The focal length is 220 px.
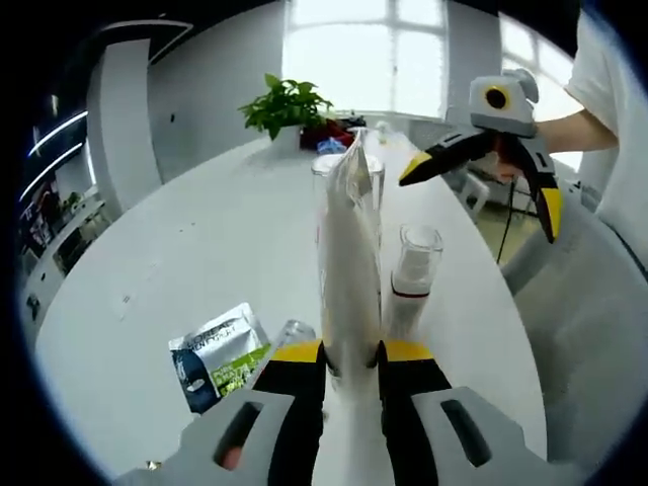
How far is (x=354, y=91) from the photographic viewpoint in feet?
5.589

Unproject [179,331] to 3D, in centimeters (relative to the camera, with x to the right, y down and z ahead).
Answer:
(-20.2, 10.0, 19.0)

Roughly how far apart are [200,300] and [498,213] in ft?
9.005

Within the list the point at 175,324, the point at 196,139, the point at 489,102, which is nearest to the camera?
the point at 489,102

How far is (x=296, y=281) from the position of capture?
0.265m

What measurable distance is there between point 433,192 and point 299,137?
0.666 m

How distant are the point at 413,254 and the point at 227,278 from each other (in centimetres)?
25.1

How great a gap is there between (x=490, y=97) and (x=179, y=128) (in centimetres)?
320.8

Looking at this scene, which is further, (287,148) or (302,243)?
(287,148)

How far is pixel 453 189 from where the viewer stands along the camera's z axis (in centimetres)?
136.1

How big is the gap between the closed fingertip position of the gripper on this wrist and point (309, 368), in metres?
0.045

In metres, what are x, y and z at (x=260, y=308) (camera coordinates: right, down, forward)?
(-0.098, 0.069, 0.231)

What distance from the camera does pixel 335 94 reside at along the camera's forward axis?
1.740 meters

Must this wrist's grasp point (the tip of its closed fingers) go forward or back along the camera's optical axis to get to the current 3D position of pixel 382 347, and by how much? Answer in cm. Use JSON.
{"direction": "back", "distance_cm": 2.4}

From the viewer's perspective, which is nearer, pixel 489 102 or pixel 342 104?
pixel 489 102

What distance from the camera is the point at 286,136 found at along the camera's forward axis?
78.8 centimetres

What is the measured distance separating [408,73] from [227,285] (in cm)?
231.2

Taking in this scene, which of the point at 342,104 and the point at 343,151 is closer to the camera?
the point at 343,151

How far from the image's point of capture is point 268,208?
43.0 centimetres

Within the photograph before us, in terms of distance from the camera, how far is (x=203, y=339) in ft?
0.610

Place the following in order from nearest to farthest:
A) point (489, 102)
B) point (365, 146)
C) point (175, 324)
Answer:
point (489, 102)
point (175, 324)
point (365, 146)

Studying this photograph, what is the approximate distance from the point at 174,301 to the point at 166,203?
1.665 feet

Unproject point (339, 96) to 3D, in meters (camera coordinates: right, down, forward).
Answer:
(-0.047, -1.534, 1.751)

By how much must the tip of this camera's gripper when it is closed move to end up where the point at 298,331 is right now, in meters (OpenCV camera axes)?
(-0.038, 0.021, 0.049)

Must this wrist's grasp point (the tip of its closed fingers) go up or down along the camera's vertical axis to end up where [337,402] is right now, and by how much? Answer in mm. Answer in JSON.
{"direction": "down", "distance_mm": 81}

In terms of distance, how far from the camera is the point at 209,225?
38.2 centimetres

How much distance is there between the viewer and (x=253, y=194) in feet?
1.611
